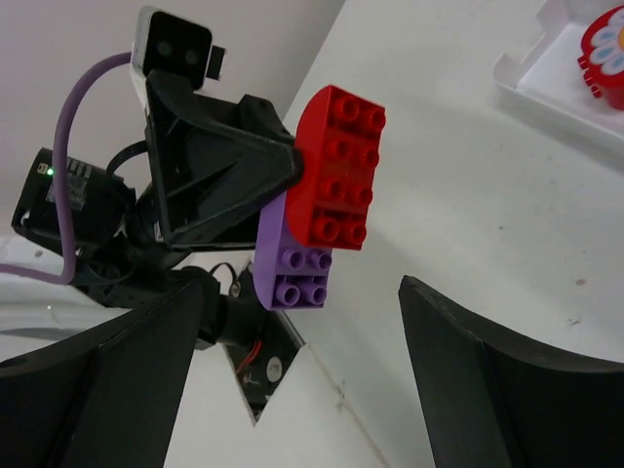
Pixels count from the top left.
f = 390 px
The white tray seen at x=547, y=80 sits 29.2 centimeters from the gripper's fingertips.
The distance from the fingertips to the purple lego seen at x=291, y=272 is 2.3 centimeters.
